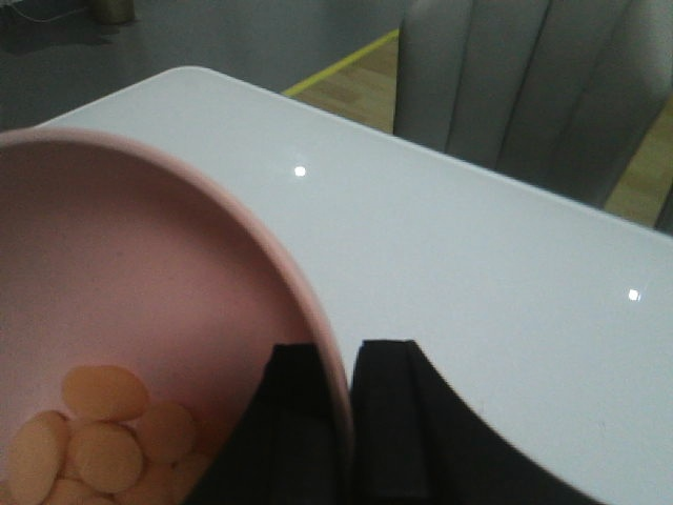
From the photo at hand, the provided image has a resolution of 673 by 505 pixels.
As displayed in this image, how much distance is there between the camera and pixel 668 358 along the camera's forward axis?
0.423 m

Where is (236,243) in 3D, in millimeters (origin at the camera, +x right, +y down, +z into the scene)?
(-25, 1, 130)

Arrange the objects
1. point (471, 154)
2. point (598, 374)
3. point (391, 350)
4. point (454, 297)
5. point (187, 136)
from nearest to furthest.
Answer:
point (391, 350) < point (598, 374) < point (454, 297) < point (187, 136) < point (471, 154)

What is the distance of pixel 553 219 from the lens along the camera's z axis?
21.84 inches

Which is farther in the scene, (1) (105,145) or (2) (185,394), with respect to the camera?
(2) (185,394)

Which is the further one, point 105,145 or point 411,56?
point 411,56

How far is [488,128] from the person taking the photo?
1073mm

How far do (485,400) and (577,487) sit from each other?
7.8 cm

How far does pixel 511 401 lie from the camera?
38.6cm

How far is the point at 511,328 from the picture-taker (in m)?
0.439

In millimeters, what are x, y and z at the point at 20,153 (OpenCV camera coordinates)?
(-69, -19, 115)

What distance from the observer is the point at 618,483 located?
343mm

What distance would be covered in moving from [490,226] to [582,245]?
9.0cm

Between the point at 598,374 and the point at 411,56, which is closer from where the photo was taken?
the point at 598,374

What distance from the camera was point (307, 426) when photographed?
84 mm

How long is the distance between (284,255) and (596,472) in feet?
1.115

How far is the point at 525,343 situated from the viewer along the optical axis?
42.8 centimetres

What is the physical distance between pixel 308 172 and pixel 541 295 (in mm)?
285

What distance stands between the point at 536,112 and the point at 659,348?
26.62 inches

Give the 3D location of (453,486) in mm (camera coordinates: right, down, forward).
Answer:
(16, 32, 68)

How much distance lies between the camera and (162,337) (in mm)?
149

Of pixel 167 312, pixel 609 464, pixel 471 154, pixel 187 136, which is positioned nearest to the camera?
pixel 167 312

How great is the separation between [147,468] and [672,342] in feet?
1.450
